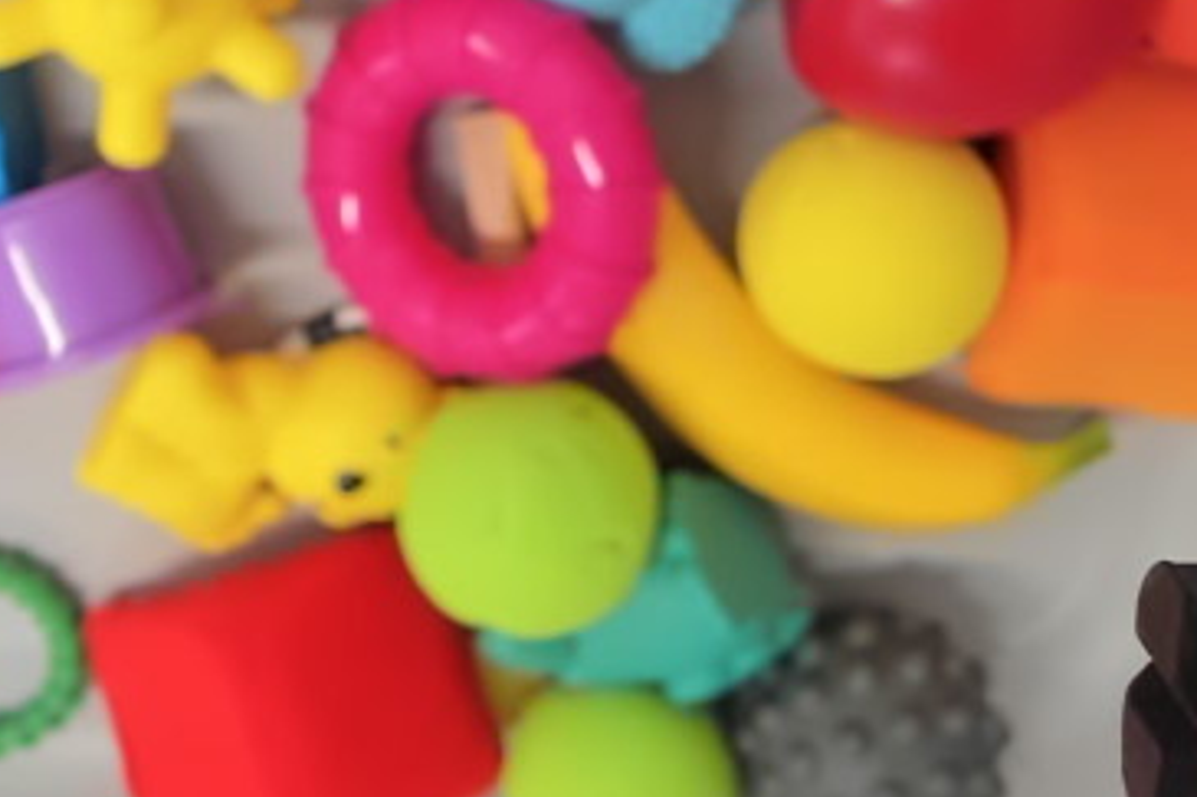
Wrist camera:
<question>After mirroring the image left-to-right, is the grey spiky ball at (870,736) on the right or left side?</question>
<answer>Left.</answer>
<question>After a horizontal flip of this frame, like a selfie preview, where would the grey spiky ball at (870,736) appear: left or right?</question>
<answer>Left.</answer>
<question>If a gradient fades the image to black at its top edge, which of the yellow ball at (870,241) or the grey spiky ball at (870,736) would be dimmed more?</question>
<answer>The yellow ball.</answer>
